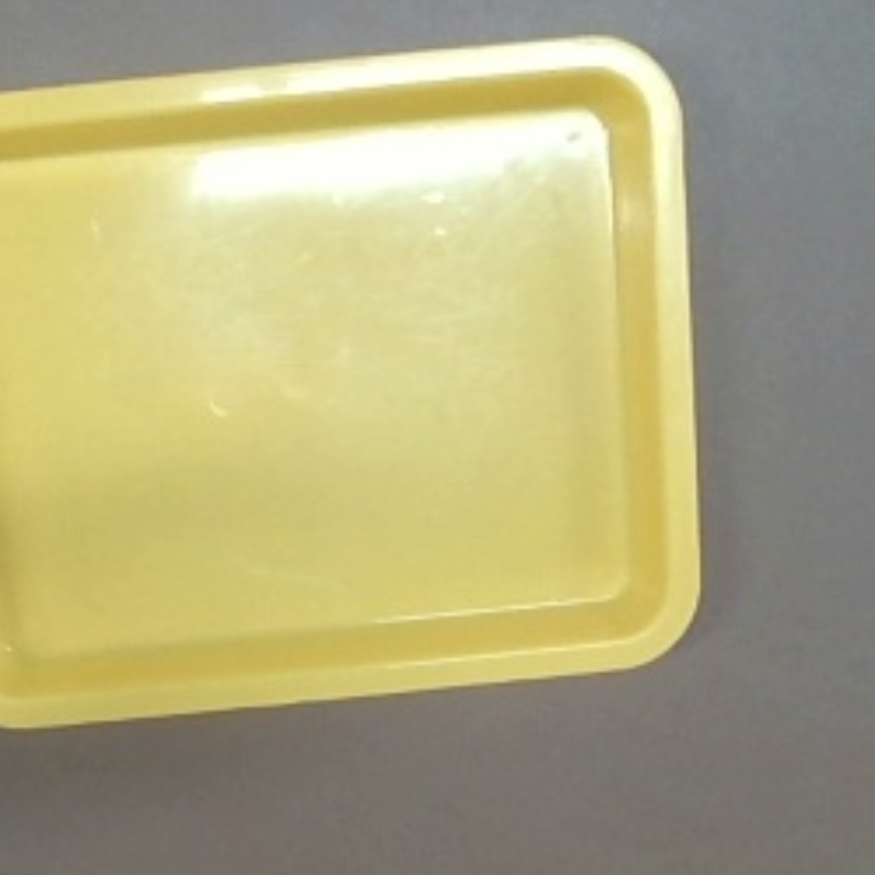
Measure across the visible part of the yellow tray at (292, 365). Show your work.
Actual span ≈ 26.2 cm
Edges: (262, 71), (323, 698)
Apparent span = √((323 − 262)² + (698 − 71)²) = 630 px
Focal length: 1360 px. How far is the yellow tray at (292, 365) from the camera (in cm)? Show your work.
Depth = focal length × actual span ÷ apparent span = 1360 × 26.2 ÷ 630 = 56.6 cm
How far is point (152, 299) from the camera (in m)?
0.58
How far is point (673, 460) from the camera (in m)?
0.58
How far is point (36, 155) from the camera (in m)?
0.57
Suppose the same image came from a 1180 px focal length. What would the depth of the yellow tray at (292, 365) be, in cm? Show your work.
Depth = focal length × actual span ÷ apparent span = 1180 × 26.2 ÷ 630 = 49.1 cm
